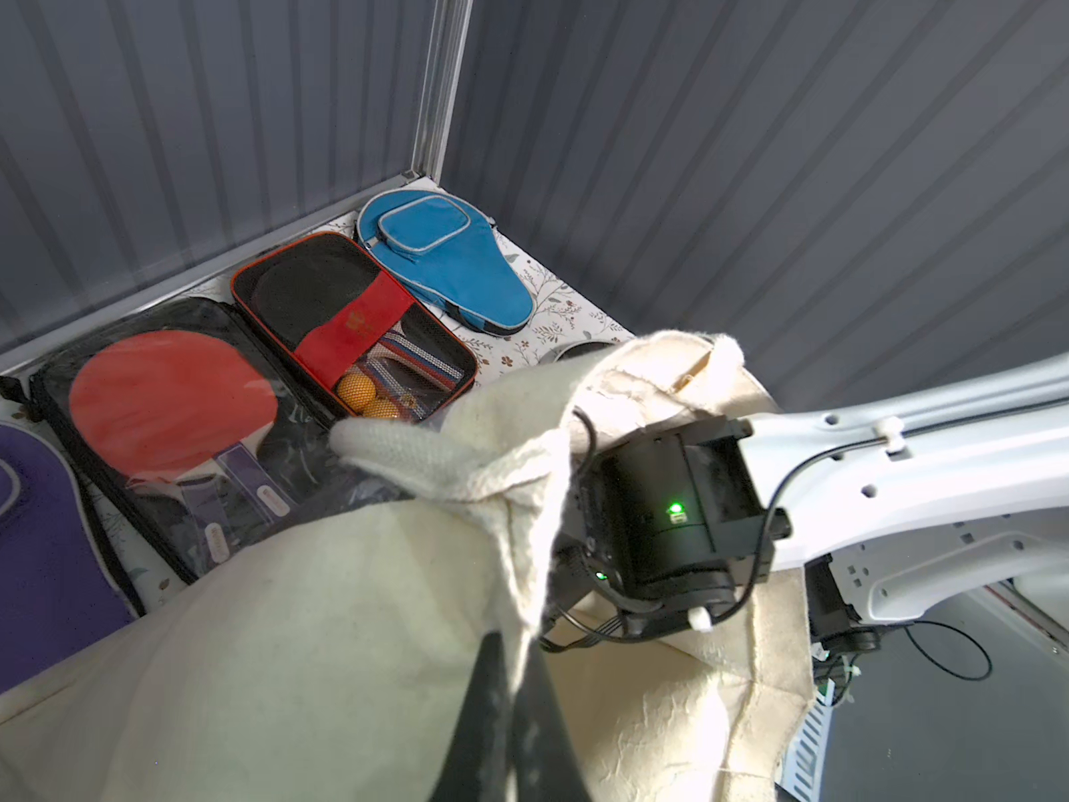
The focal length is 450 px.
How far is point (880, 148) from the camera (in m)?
0.479
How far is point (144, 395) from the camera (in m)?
0.412
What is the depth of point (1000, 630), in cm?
62.9
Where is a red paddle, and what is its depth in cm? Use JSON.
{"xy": [174, 408], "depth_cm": 41.6}
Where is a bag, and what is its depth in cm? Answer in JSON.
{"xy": [423, 232], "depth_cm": 63.1}
